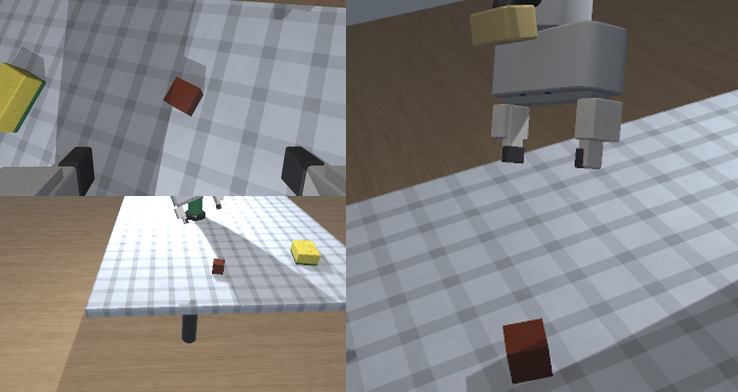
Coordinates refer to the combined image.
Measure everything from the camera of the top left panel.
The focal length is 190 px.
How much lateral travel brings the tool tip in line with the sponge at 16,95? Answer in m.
Left: 0.249 meters.
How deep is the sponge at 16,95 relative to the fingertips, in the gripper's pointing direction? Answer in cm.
21.2 centimeters.
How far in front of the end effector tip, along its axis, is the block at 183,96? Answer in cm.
13.6 centimeters.
